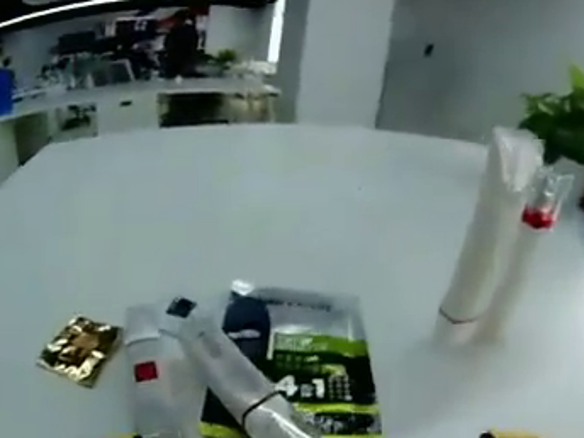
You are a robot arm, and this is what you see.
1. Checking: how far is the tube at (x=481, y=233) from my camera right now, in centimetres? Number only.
22.6
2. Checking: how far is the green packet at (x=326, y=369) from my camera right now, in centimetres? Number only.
24.4
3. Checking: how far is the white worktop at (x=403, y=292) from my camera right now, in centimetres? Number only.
34.3
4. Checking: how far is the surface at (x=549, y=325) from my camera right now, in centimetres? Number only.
31.1
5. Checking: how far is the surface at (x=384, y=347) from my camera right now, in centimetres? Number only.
27.3
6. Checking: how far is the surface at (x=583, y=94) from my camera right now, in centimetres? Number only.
68.3
